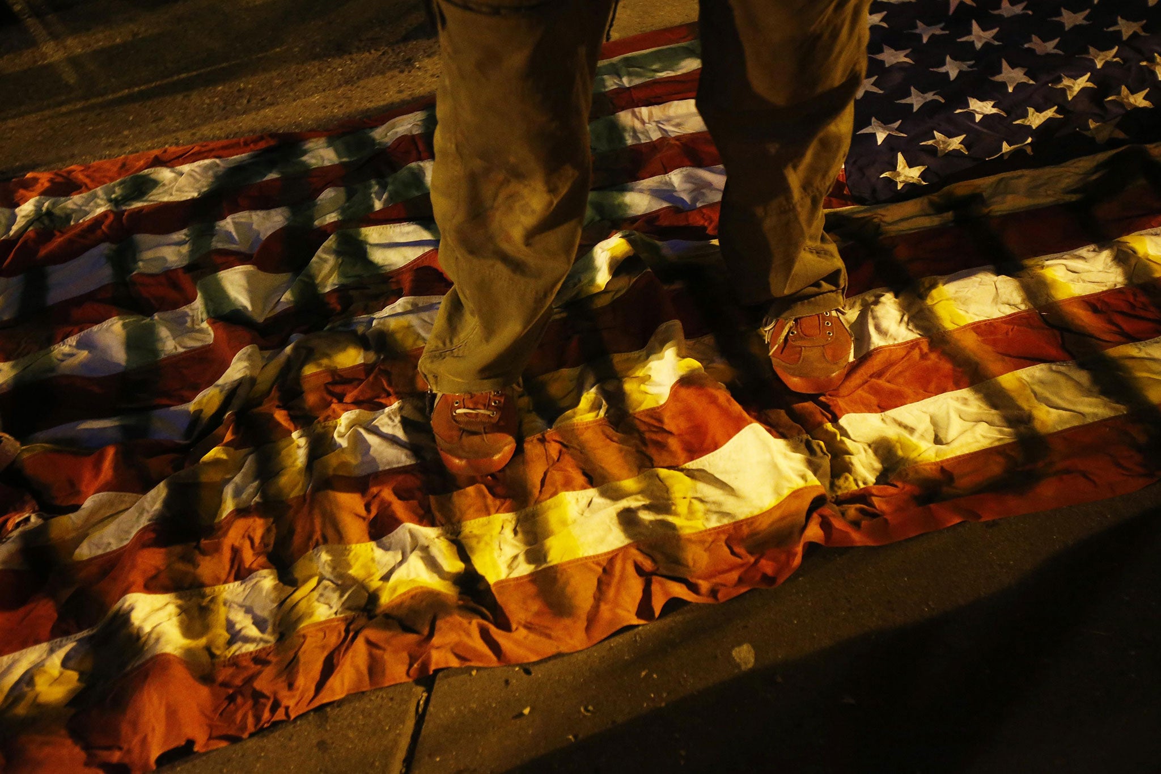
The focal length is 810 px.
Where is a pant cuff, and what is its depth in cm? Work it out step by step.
Pixel: (464, 383)
Edges: (419, 373), (515, 383)
Span in the image = √((515 - 419)² + (383 - 373)²) = 97 px
Real span ≈ 11.1 cm
Depth = focal length × real span / span in the image = 810 × 11.1 / 97 = 92.7 cm
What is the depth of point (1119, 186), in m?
1.15
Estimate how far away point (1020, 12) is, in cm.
138.8
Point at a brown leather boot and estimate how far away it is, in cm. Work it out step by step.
Pixel: (810, 351)
Edges: (762, 334), (852, 360)
Span in the image = √((852 - 762)² + (360 - 334)²) = 94 px
Real span ≈ 11.7 cm
Depth = focal length × real span / span in the image = 810 × 11.7 / 94 = 100.8 cm
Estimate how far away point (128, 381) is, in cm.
109.2
